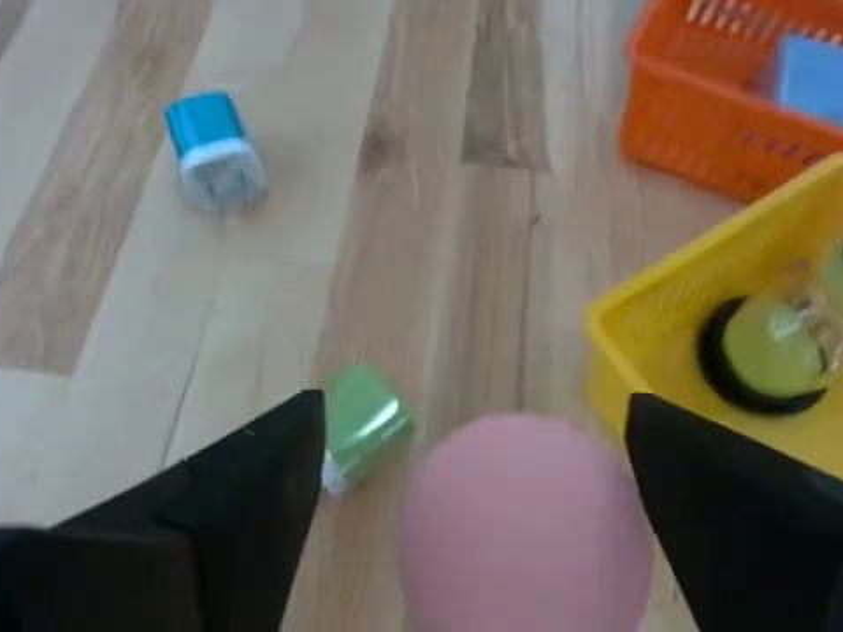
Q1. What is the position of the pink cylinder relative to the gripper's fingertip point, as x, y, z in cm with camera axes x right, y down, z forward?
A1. [0.5, 1.6, -2.2]

